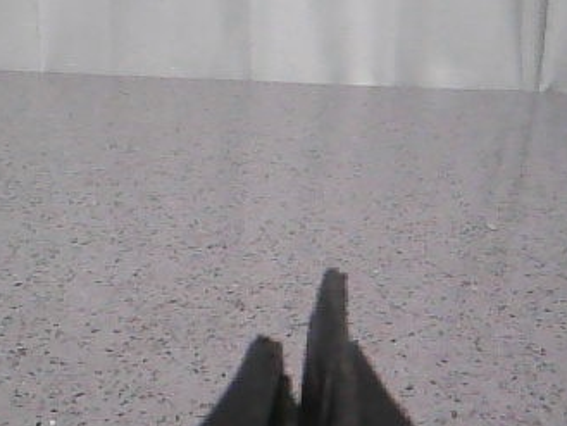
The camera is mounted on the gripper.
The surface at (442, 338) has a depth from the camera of 32.9 centimeters.
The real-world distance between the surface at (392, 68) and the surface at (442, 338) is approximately 45.3 centimeters.
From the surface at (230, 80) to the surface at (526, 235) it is 38.6 centimeters.
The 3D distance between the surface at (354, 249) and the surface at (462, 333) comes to 9.0 centimeters.
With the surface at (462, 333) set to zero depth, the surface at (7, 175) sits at 16.2 centimeters.
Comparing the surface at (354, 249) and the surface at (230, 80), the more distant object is the surface at (230, 80).
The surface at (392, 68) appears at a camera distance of 74.5 centimeters.
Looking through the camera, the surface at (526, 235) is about 43.0 centimeters away.
